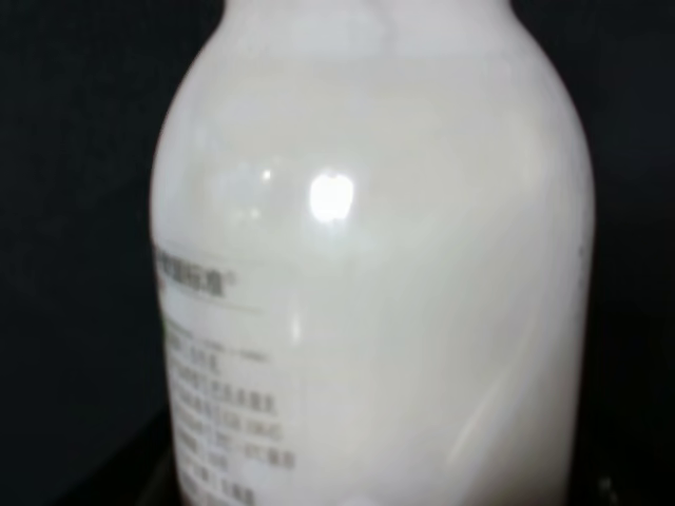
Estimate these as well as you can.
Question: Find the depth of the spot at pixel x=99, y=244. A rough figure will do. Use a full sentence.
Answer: Relative to the camera, the spot at pixel x=99, y=244 sits at a depth of 21 cm.

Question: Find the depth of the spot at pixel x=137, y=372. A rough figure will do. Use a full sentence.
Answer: Relative to the camera, the spot at pixel x=137, y=372 sits at a depth of 21 cm.

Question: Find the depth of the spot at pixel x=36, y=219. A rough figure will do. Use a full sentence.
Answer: Relative to the camera, the spot at pixel x=36, y=219 sits at a depth of 21 cm.

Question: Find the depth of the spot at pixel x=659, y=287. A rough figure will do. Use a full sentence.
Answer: Relative to the camera, the spot at pixel x=659, y=287 sits at a depth of 22 cm.

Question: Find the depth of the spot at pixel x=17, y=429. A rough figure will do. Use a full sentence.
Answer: Relative to the camera, the spot at pixel x=17, y=429 sits at a depth of 21 cm.

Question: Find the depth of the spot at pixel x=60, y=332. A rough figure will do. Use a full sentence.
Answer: Relative to the camera, the spot at pixel x=60, y=332 sits at a depth of 21 cm.

